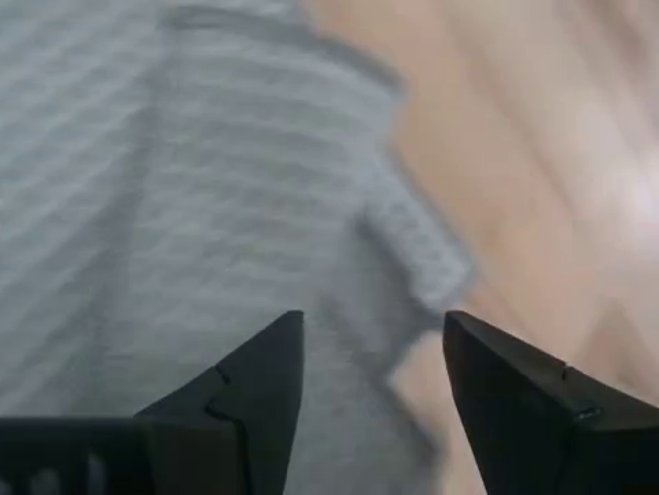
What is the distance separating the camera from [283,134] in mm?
133

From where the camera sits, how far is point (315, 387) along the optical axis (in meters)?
0.133

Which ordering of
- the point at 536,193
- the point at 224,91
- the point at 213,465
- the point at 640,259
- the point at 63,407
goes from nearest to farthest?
the point at 213,465
the point at 63,407
the point at 224,91
the point at 536,193
the point at 640,259

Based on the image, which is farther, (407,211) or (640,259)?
(640,259)

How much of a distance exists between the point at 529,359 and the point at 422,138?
0.102 metres

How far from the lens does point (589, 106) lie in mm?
201

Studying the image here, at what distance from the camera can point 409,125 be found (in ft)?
0.517

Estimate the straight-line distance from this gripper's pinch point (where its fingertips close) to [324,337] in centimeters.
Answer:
3.1

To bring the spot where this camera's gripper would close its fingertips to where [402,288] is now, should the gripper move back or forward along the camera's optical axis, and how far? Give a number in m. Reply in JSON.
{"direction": "forward", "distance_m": 0.038}

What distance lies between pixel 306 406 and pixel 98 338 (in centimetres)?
6.0

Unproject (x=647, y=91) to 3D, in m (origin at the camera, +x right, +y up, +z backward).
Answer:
(0.161, 0.079, -0.222)

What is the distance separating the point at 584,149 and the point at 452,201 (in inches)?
3.21

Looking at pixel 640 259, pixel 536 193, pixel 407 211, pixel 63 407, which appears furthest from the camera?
pixel 640 259

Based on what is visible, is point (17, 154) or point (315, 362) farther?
point (315, 362)

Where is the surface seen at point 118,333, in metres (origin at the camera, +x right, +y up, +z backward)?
(-0.053, -0.022, -0.112)

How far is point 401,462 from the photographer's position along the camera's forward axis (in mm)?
143

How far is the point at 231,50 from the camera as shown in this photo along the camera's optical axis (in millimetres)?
129

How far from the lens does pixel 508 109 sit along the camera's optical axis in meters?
0.179

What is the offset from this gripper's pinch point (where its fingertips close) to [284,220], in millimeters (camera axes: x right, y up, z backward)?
(-25, 27, -24)

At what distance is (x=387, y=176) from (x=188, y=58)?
71mm

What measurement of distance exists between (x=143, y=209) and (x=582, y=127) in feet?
0.614

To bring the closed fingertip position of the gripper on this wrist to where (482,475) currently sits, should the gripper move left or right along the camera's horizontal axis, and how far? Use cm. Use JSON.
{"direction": "right", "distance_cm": 1.8}

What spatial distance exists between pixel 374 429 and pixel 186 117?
0.109 meters

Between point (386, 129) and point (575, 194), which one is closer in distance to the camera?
point (386, 129)

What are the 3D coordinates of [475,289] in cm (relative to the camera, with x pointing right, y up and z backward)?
(5.4, -1.5, -16.2)

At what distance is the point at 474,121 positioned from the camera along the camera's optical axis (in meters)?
0.171

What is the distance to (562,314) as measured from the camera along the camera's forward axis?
0.590 ft
